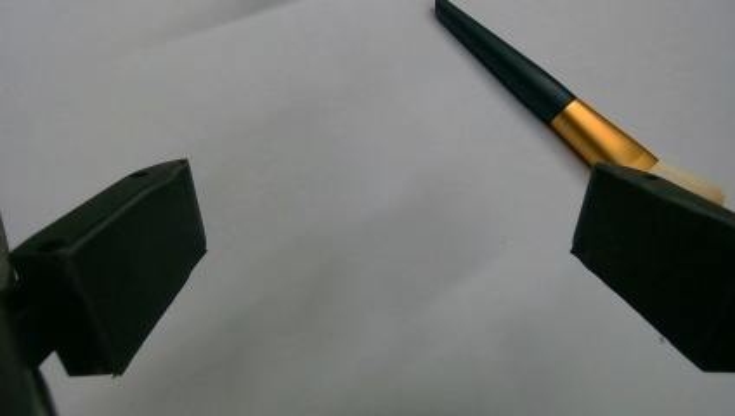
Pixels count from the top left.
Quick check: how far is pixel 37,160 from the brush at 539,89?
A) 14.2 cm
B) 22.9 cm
B) 22.9 cm
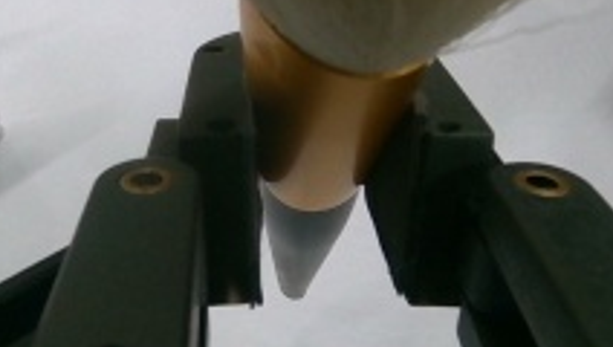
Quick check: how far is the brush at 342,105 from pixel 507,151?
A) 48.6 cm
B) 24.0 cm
B) 24.0 cm
